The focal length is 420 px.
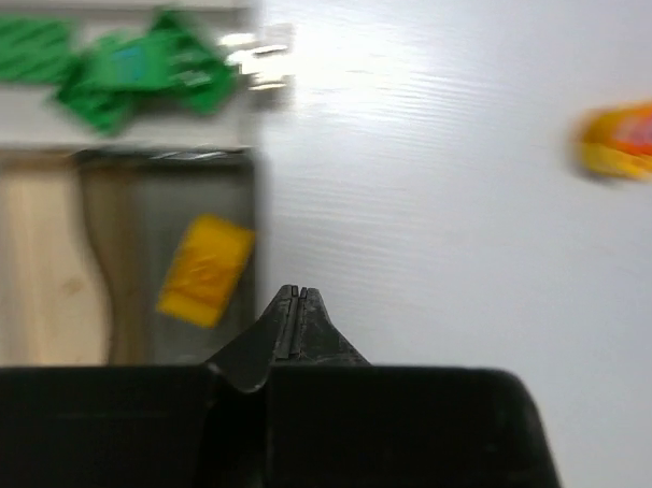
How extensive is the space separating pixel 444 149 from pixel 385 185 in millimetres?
41

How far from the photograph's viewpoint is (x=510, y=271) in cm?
27.6

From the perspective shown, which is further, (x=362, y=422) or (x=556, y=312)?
(x=556, y=312)

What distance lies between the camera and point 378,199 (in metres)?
0.259

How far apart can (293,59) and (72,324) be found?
20.7cm

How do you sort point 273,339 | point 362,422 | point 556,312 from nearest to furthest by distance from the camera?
point 362,422 < point 273,339 < point 556,312

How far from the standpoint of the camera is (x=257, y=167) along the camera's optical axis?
0.814 ft

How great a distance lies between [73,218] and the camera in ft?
0.797

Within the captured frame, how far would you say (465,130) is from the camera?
255 mm

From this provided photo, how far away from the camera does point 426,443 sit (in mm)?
30

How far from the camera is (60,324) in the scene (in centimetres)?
25.4

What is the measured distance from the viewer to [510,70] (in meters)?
0.250

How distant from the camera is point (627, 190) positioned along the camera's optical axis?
27.2 centimetres

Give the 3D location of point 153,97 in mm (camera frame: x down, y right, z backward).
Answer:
(-77, -91, -220)

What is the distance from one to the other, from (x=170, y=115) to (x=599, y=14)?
25.4 centimetres

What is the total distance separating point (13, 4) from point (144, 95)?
0.079 meters

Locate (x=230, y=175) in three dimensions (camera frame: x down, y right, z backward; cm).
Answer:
(-4.0, -5.6, -24.6)

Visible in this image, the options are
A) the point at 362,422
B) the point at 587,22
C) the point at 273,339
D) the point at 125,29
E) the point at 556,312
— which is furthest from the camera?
the point at 556,312

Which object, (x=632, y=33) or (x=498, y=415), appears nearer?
(x=498, y=415)

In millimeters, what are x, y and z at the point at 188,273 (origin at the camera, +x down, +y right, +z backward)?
(16, -74, -225)

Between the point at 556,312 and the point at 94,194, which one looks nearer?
the point at 94,194

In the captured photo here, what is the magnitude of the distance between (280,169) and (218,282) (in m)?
0.076

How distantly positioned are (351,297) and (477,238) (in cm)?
8.8
